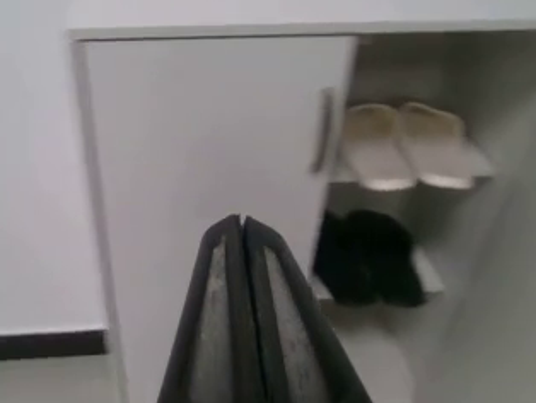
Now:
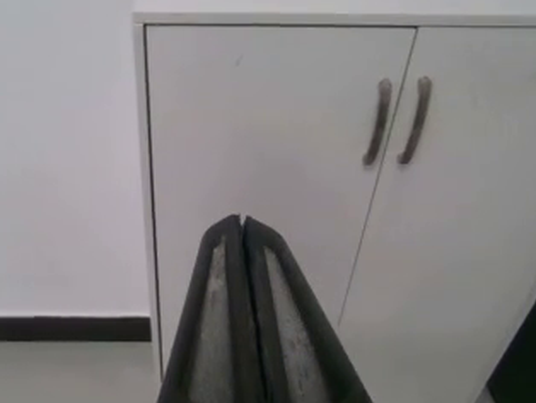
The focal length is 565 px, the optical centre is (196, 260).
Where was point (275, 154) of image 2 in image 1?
[221, 165]
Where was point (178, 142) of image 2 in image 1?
[121, 157]
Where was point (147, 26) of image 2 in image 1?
[82, 42]
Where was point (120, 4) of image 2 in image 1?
[59, 16]
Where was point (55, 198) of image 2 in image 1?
[5, 215]
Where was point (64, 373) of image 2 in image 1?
[24, 392]
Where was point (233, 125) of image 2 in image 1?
[176, 138]
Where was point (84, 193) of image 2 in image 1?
[35, 209]
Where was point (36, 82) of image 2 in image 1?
out of view
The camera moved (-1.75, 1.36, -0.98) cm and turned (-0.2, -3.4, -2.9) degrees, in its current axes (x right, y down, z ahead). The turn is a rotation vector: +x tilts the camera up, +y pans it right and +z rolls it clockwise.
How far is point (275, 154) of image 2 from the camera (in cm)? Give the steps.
Match in image 1: (221, 165)
Lens distortion: small
With the camera's turn undone = (221, 165) rotated by (0.2, 3.4, 2.9) degrees = (260, 165)
Shift in x = 260 − 275 = -15 px
Pixels from centre = 260 − 196 = 64 px
Depth = (focal length × move right − pixels from centre × move ahead) / shift = (565 × (-1.75) − 64 × (-0.98)) / (-15) = (-988.75 − (-62.72)) / (-15) = -926.03 / (-15) = 61.7 cm
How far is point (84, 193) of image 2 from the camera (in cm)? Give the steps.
Match in image 1: (35, 209)
Lens distortion: small
With the camera's turn undone = (35, 209) rotated by (0.2, 3.4, 2.9) degrees = (73, 201)
Shift in x = 73 − 84 = -11 px
Pixels from centre = 73 − 196 = -123 px
Depth = (focal length × move right − pixels from centre × move ahead) / shift = (565 × (-1.75) − (-123) × (-0.98)) / (-11) = (-988.75 − 120.54) / (-11) = -1109.29 / (-11) = 100.8 cm
